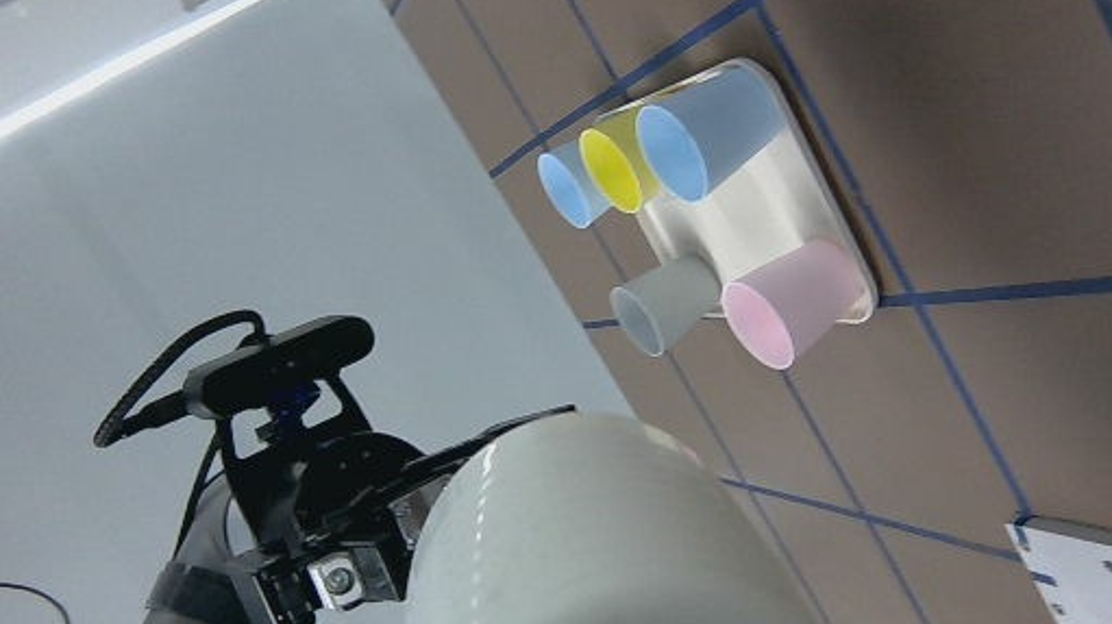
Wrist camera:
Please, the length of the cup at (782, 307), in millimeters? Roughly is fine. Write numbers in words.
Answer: one hundred three millimetres
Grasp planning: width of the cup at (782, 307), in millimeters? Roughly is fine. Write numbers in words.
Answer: sixty-five millimetres
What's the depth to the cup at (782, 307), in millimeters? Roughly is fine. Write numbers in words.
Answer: seven hundred seventeen millimetres
